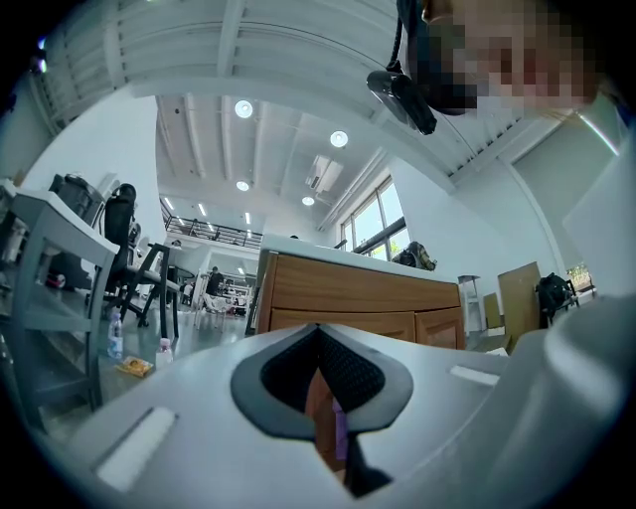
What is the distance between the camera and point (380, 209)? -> 477.9 centimeters.
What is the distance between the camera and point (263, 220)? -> 745.0 centimeters.
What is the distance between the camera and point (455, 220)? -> 217.9 centimeters.
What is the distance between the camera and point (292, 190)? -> 705.6 centimeters.
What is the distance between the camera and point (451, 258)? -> 218.9 centimeters.
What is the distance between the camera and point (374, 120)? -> 149.8 centimeters.
